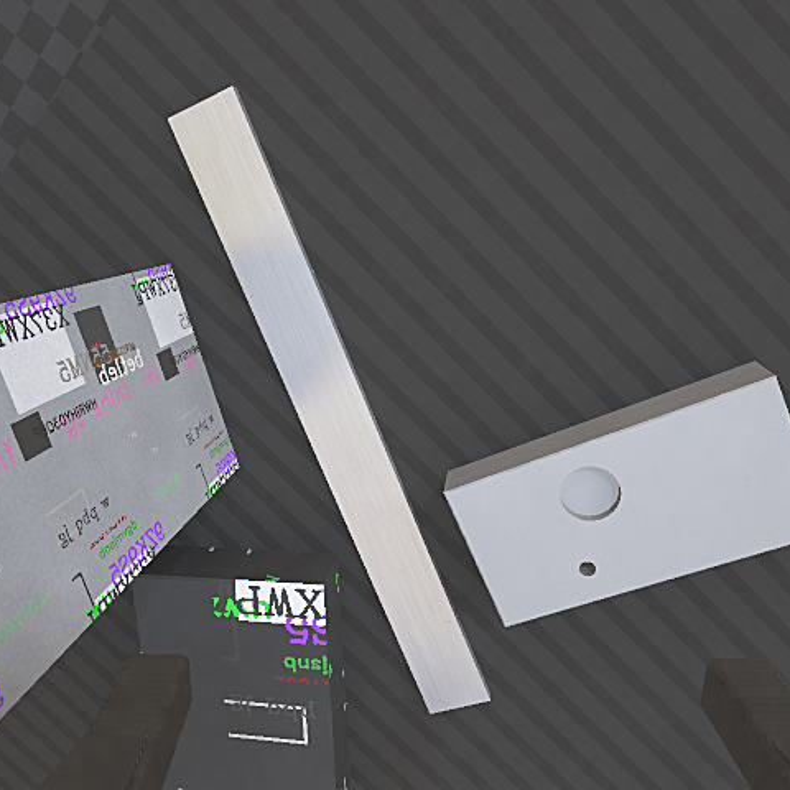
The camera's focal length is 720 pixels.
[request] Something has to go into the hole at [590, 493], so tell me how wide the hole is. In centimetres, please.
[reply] 1.5 cm
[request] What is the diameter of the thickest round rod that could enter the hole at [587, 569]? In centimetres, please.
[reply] 0.4 cm
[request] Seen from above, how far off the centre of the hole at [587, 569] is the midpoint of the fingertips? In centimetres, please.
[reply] 4.4 cm
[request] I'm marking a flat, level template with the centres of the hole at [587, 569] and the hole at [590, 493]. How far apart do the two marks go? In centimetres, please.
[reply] 2.1 cm
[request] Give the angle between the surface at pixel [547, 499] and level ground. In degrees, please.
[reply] 0 deg
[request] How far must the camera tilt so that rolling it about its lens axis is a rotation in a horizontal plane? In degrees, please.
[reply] 18 deg
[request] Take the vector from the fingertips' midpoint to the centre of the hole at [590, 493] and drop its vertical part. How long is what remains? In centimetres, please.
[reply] 3.1 cm
